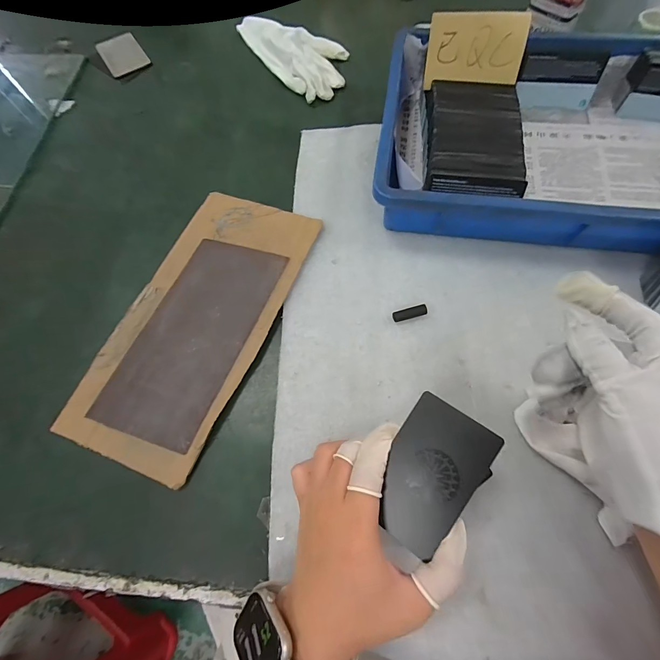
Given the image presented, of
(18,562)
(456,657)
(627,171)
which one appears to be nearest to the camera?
(456,657)

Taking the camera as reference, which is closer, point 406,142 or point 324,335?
point 324,335

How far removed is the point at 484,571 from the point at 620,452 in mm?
125

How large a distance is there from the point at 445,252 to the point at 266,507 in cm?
28.3

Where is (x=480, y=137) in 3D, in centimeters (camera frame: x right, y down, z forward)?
(14.7, -18.9, 33.8)

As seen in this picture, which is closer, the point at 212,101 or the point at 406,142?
the point at 406,142

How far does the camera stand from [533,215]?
0.290 meters

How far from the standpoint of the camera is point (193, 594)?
25.2 cm

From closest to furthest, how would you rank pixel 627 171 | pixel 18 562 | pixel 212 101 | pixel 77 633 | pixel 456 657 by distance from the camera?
pixel 456 657 < pixel 18 562 < pixel 627 171 < pixel 212 101 < pixel 77 633

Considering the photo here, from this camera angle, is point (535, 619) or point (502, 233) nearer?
point (535, 619)

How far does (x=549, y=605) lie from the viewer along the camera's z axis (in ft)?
0.775

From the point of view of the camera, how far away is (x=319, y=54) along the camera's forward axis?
0.455 m

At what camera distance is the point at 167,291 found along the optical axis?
13.53 inches

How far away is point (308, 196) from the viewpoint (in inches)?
14.97

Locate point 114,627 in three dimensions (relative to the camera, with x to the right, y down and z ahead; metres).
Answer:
(-0.454, 0.627, 0.727)

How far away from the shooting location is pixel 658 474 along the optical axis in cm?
18.1

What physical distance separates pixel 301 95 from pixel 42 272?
0.369 metres

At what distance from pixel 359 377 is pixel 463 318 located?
11.3 cm

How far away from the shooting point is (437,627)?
0.742ft

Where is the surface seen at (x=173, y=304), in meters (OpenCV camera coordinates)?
(-0.153, -0.025, 0.338)

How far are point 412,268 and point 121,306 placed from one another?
291mm

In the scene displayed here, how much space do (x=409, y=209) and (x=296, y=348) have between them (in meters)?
0.162

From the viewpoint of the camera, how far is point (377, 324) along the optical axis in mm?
320
